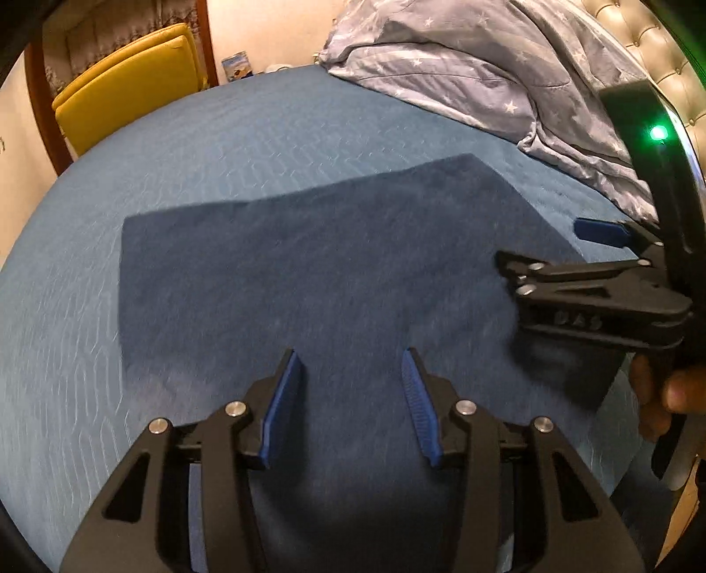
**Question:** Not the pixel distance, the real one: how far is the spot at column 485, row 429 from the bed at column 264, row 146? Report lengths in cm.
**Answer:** Roughly 43.6 centimetres

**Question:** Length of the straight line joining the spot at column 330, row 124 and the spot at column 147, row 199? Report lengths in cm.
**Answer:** Roughly 32.4 centimetres

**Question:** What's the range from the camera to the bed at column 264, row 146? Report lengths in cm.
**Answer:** Roughly 36.7 centimetres

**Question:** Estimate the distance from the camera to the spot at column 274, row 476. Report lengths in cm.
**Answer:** Roughly 9.5 centimetres

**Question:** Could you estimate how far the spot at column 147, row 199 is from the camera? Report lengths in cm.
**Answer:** Roughly 30.2 centimetres

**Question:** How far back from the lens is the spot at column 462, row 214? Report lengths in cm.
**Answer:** Roughly 18.9 centimetres

